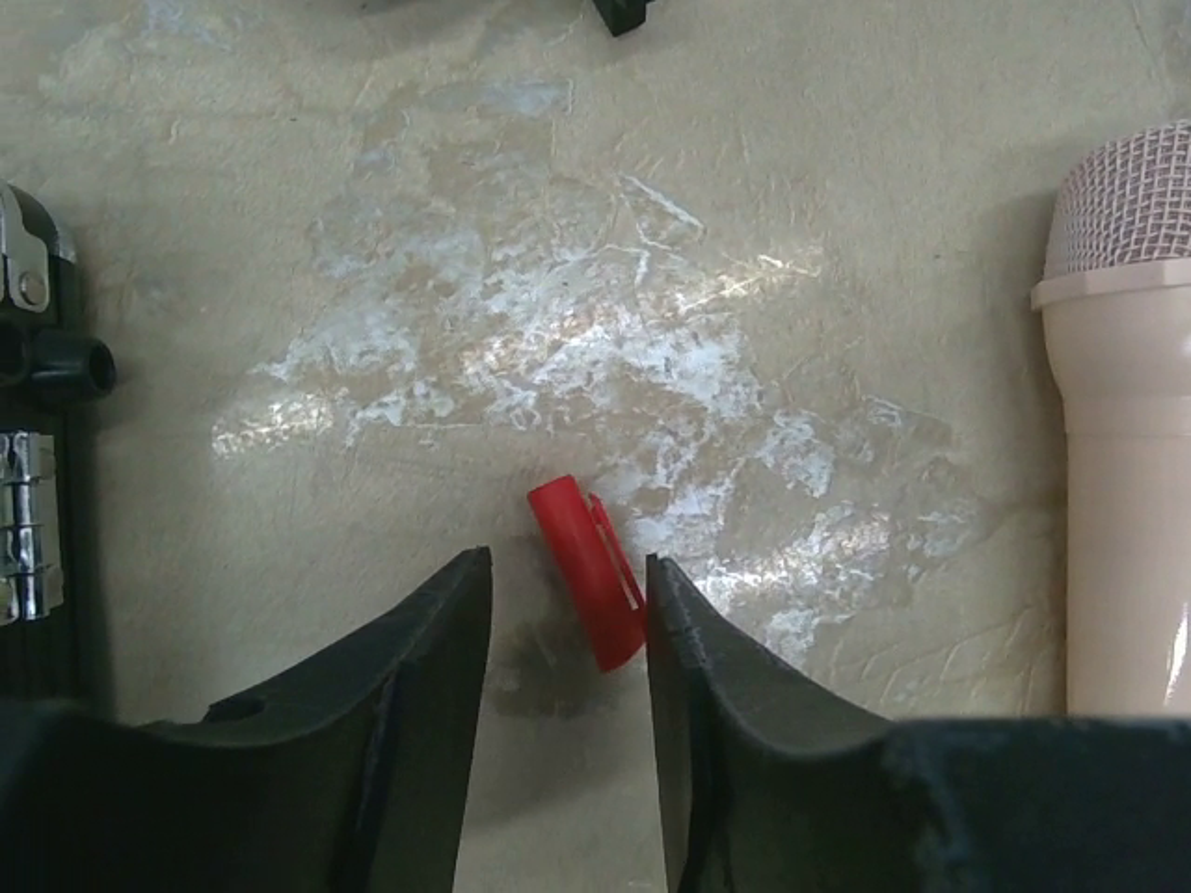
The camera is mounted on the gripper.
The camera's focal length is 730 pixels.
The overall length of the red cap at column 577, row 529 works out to 0.04m.
